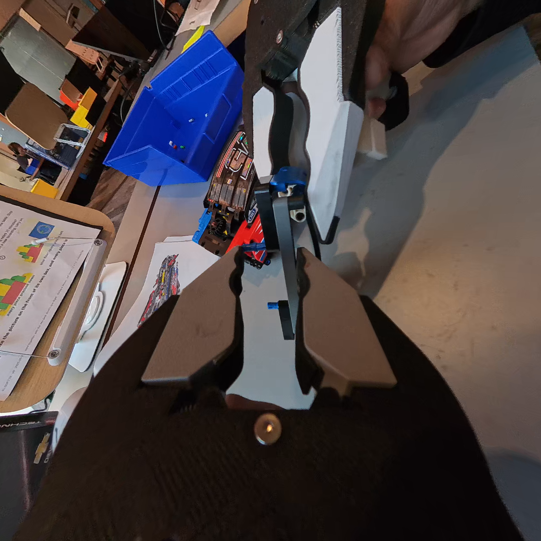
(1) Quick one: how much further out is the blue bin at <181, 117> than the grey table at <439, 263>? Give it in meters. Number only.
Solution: 0.409
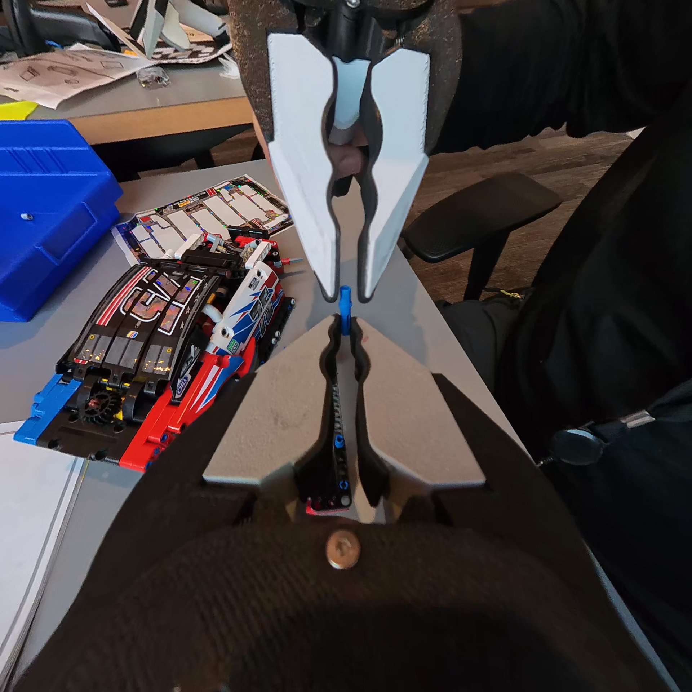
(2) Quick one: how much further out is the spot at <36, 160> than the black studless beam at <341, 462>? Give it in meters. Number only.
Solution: 0.166
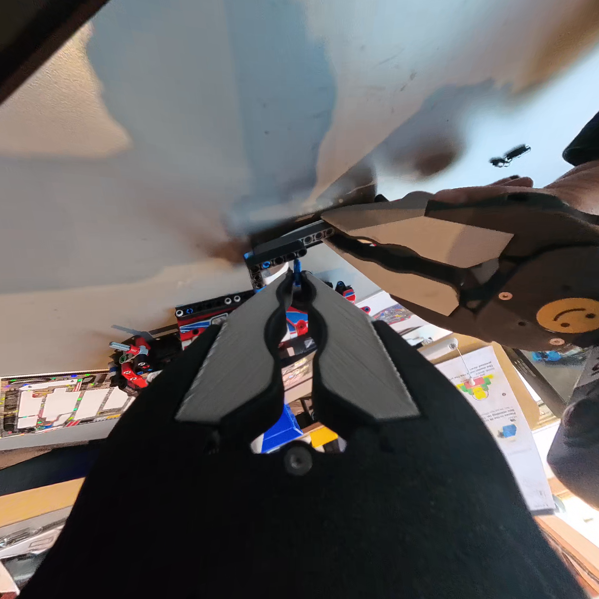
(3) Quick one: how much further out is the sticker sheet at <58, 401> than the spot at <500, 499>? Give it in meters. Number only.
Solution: 0.214
